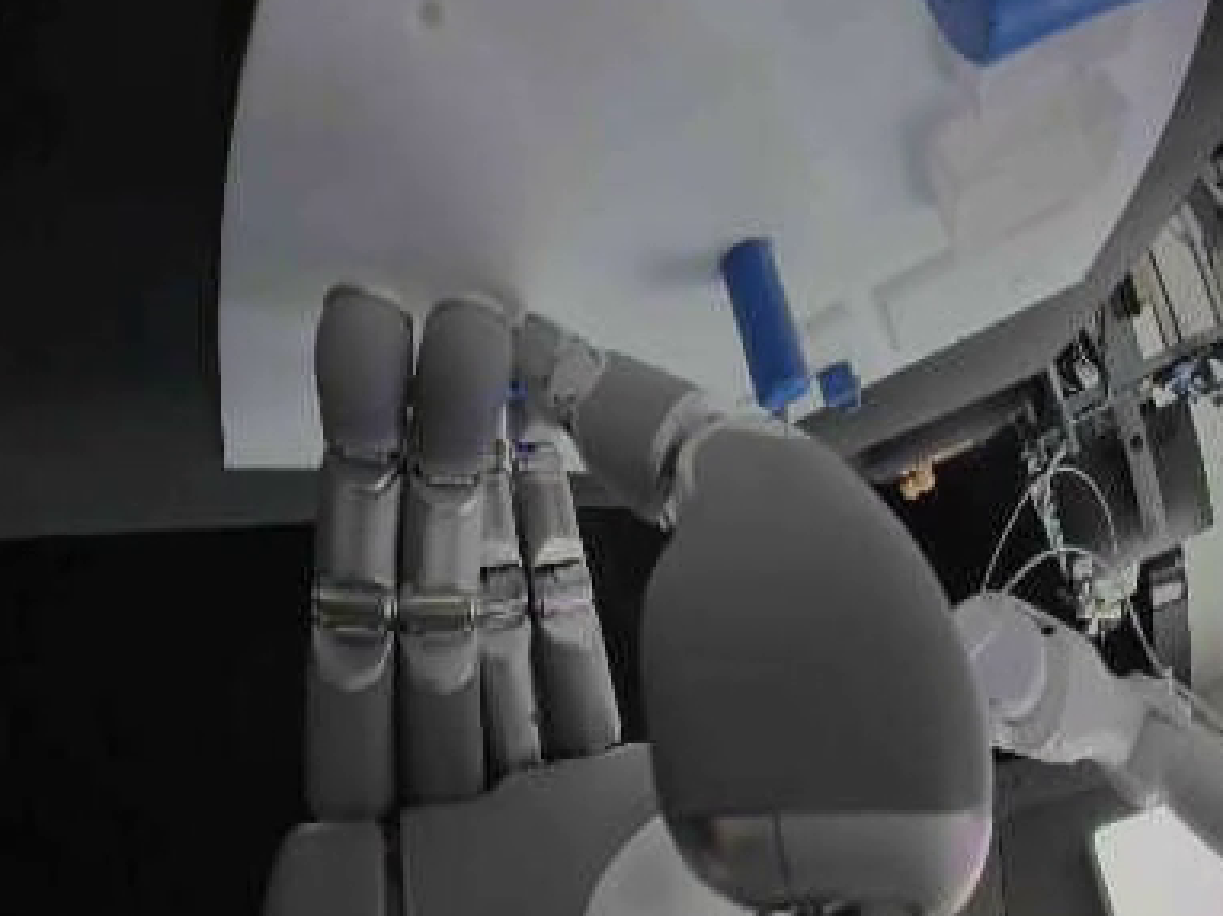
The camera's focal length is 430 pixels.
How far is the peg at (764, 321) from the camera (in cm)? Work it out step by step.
True size ~ 4.0 cm
Endpoints: (743, 243), (787, 403)
Size in the image = sqrt((787 - 743)**2 + (403 - 243)**2) = 166 px
Distance from the camera = focal length * true size / size in the image = 430 * 4.0 / 166 = 10.4 cm
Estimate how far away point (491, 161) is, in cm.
8.3
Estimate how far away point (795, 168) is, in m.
0.102
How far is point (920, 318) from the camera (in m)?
0.200
